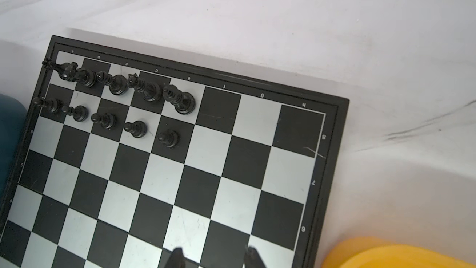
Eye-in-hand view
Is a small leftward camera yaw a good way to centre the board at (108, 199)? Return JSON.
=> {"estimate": "yes"}
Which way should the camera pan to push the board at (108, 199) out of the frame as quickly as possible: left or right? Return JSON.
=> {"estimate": "right"}
